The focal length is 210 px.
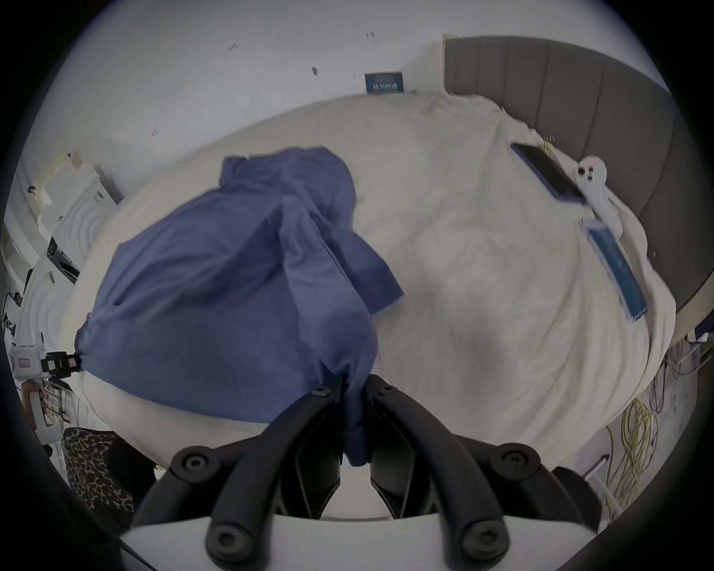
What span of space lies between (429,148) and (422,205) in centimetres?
15.3

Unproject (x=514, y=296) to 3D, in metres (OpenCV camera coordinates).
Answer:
(0.130, 0.009, 0.143)

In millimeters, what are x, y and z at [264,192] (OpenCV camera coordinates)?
(-136, -138, 271)

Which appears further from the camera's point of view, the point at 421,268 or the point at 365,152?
the point at 365,152

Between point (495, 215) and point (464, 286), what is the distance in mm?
106

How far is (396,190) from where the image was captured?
0.750ft

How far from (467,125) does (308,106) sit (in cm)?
69.9

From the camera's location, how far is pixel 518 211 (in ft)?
0.622

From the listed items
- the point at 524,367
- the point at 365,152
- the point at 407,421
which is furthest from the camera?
the point at 365,152

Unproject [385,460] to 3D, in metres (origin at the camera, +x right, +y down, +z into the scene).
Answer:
(0.012, 0.072, 0.067)

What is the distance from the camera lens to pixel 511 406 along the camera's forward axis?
10.5 cm

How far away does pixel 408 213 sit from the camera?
20.5 cm

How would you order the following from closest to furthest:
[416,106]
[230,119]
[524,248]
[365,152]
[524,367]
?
[524,367] < [524,248] < [365,152] < [416,106] < [230,119]

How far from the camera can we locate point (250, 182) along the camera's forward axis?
0.286 meters

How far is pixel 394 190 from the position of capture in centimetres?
22.9

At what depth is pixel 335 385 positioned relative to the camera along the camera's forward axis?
95mm

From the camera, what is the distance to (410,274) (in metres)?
0.169

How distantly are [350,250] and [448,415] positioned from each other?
0.483 ft

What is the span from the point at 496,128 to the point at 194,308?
61.3 centimetres

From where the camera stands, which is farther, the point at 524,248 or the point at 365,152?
the point at 365,152

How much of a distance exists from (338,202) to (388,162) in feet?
0.358

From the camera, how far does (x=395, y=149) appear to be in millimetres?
284
